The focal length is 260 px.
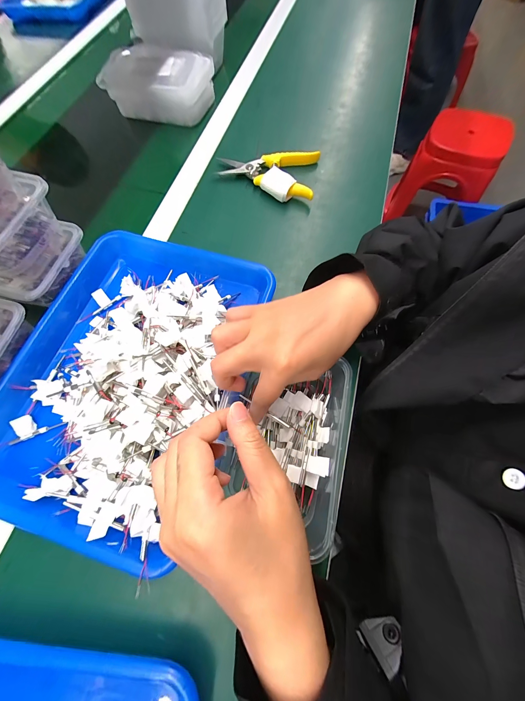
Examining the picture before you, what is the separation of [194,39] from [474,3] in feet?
4.384

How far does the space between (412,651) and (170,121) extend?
0.757m

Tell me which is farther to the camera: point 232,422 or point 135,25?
point 135,25

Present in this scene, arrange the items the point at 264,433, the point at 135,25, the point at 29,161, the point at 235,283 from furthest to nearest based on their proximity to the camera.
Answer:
the point at 29,161, the point at 135,25, the point at 235,283, the point at 264,433

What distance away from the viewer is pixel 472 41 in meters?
1.127

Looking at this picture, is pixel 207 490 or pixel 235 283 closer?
pixel 207 490

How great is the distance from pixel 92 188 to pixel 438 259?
1252mm

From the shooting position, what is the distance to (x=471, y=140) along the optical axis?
93.5 centimetres

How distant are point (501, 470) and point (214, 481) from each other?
19.1 centimetres

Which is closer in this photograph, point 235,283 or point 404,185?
point 235,283

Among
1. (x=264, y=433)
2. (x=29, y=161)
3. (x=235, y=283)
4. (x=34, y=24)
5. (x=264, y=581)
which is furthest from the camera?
(x=29, y=161)

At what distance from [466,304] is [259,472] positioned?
0.576 feet

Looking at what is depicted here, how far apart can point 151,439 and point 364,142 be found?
597mm

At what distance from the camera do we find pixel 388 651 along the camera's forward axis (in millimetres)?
181

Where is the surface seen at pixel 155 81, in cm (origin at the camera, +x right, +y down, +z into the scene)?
(-17.8, -44.8, 42.7)

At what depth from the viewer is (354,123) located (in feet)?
1.572

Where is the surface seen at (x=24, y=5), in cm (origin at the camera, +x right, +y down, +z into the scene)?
(-61.0, -88.5, 65.8)

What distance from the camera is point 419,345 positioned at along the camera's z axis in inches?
8.55

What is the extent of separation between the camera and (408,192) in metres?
1.056

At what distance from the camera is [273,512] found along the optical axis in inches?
5.41

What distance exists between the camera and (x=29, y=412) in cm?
28.0

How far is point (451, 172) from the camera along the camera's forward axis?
0.919 meters

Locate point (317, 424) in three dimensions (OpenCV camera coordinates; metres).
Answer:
(0.054, 0.073, 0.252)
